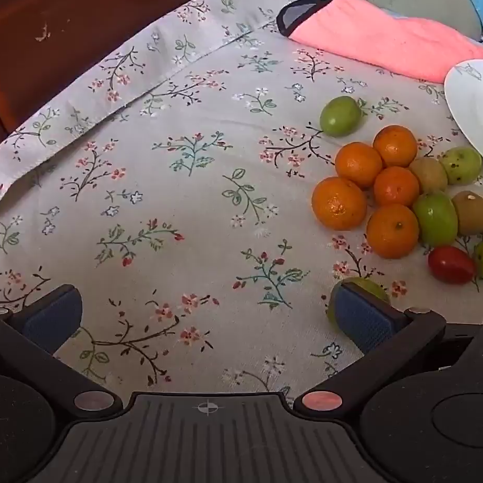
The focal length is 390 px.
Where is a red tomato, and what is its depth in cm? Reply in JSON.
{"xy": [450, 265], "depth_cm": 19.1}
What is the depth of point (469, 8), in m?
0.38
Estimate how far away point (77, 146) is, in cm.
31.0
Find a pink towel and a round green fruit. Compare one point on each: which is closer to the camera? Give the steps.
Pink towel: pixel (343, 24), depth ≈ 35.2 cm
Round green fruit: pixel (340, 116), depth ≈ 27.0 cm
Comparison: 27.0 < 35.2
Answer: round green fruit
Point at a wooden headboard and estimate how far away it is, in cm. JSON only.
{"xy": [19, 10], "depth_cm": 25.9}
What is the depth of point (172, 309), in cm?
21.1
